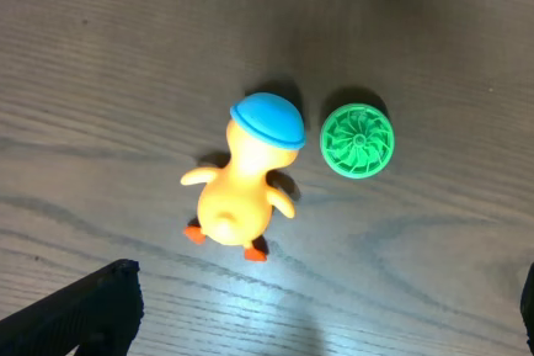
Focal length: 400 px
| round green ribbed disc (x, y) | column 357, row 141 |
| small orange-yellow duck in view | True |
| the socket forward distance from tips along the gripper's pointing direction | Not in frame |
